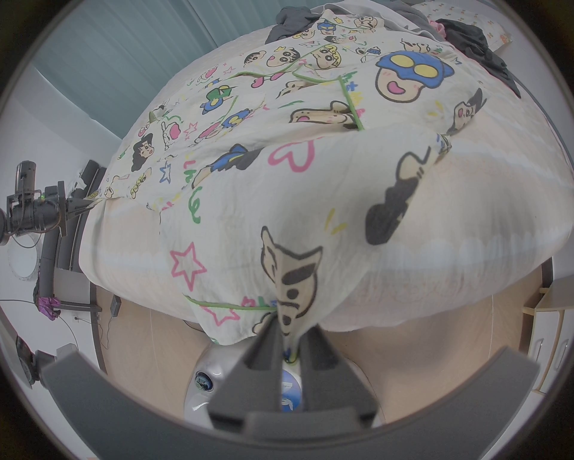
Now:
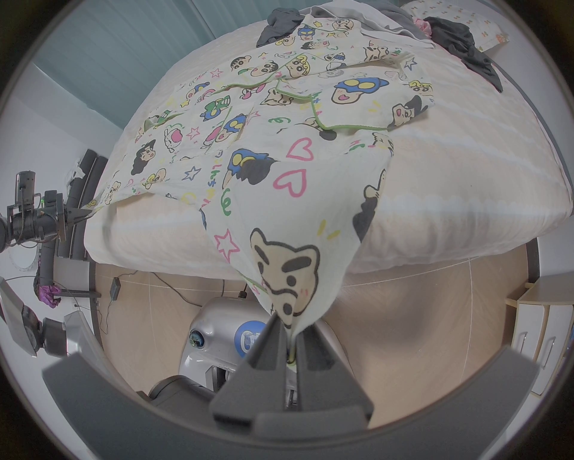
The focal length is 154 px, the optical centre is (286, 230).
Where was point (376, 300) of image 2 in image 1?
[401, 325]
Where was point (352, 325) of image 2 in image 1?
[375, 353]
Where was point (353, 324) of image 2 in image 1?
[376, 352]
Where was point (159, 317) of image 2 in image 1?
[161, 339]
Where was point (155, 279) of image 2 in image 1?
hidden
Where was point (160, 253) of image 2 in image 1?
[151, 304]
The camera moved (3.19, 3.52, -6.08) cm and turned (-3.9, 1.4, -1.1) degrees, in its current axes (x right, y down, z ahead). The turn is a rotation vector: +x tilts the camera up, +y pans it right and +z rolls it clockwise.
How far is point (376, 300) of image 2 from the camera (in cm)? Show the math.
Match in image 1: (401, 325)
Lens distortion: too large to triangulate
Depth ≈ 44.3 cm
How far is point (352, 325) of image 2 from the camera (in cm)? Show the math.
Match in image 1: (375, 353)
Lens distortion: too large to triangulate
Depth ≈ 44.4 cm
